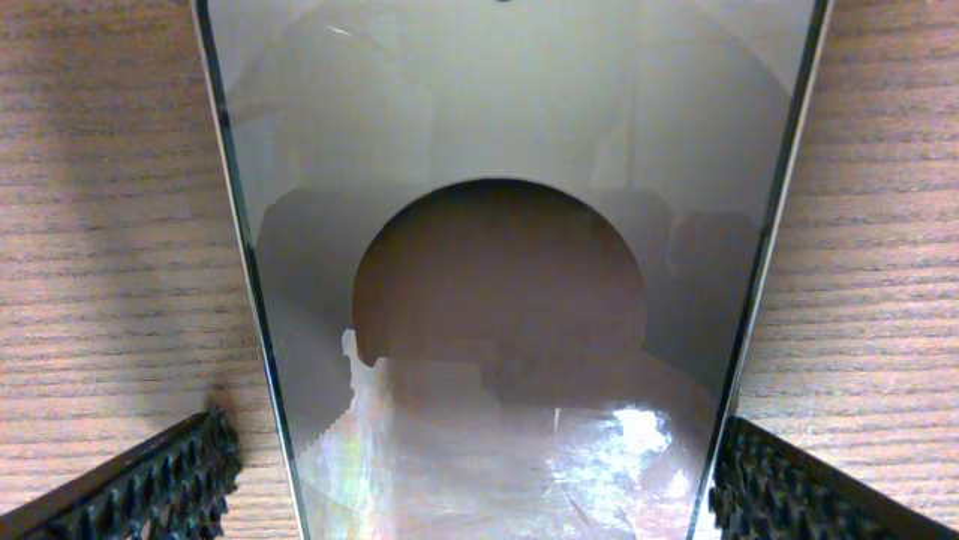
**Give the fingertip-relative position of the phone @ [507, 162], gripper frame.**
4 mm right, 55 mm up, 0 mm back

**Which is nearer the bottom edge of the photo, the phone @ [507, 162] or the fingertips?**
the fingertips

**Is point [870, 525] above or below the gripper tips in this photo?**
below

